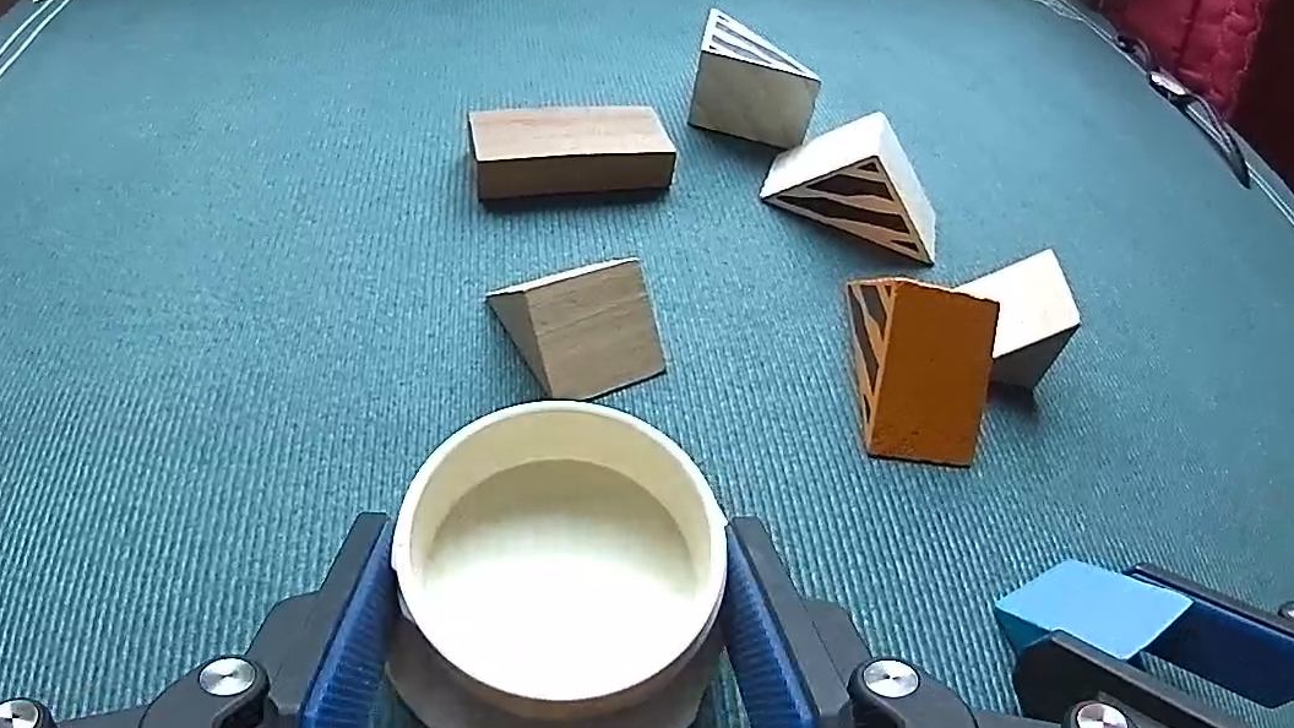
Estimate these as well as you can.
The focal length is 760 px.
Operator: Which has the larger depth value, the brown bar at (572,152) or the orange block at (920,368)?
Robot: The brown bar is more distant.
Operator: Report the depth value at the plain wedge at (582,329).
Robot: 17 centimeters, roughly.
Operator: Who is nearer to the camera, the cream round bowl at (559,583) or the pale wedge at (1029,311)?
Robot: The nearer one is the cream round bowl.
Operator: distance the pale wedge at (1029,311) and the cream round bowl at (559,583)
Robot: Estimated: 14 centimeters.
